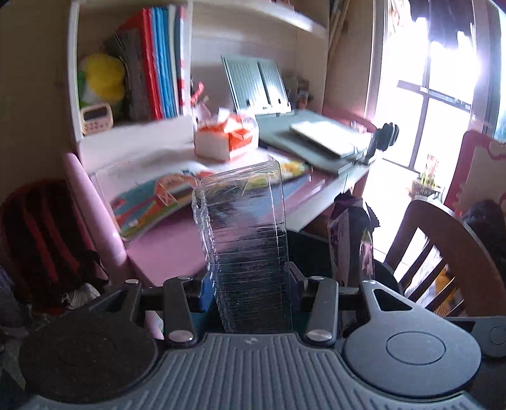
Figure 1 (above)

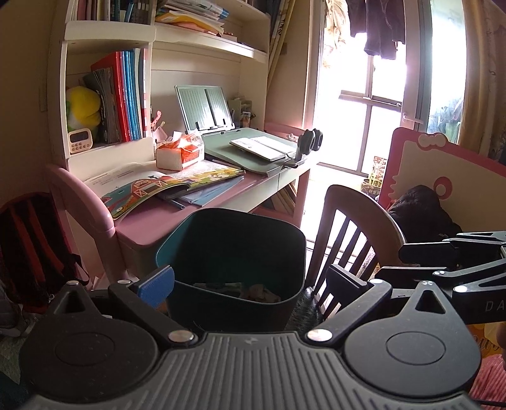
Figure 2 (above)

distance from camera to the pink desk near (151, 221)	42.7 centimetres
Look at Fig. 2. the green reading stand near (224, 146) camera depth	82.2 centimetres
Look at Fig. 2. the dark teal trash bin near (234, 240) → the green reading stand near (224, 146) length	43.9 centimetres
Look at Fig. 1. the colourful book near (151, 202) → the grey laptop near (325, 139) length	50.3 centimetres
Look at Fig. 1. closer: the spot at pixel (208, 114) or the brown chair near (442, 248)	the brown chair near (442, 248)
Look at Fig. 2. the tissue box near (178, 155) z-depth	59.8 centimetres
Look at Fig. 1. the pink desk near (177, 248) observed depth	28.4 centimetres
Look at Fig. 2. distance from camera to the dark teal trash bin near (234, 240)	50.0 centimetres
